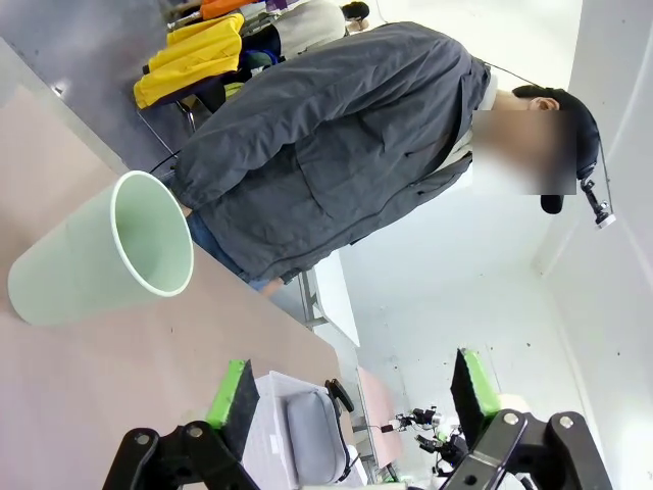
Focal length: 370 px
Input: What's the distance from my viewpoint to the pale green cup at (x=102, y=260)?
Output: Around 19.0 centimeters.
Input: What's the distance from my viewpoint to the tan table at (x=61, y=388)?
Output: Around 24.9 centimeters.
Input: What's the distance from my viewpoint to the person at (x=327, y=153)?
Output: Around 64.4 centimeters.
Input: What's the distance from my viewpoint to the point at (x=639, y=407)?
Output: Around 180.7 centimeters.
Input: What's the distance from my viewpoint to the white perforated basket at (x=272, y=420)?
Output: Around 49.8 centimeters.
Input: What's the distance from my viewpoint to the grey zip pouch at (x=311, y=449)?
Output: Around 60.7 centimeters.
